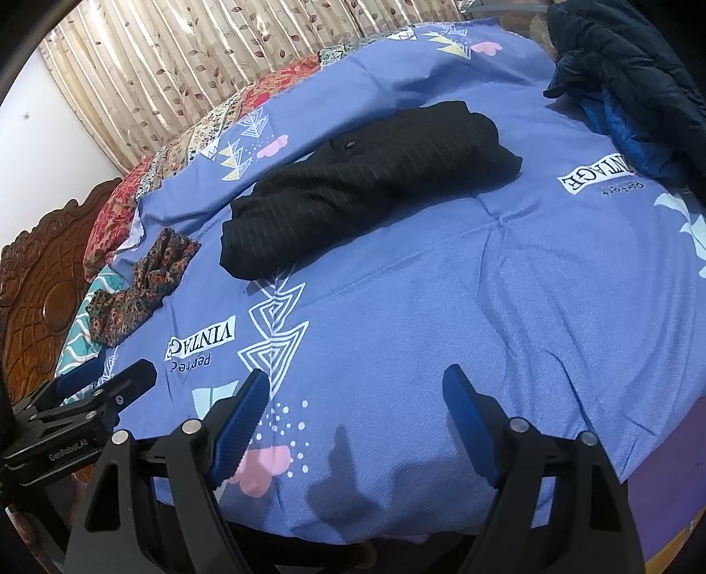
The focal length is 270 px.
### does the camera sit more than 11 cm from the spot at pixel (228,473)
No.

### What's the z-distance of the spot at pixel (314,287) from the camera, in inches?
That's 11.6 in.

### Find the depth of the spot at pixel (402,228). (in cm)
That's 28.2 cm.

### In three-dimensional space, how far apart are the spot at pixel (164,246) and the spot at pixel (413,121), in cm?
They're about 54.4 cm apart.

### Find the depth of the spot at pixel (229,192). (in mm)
Somewhere near 549 mm.

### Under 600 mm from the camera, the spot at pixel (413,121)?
Yes.

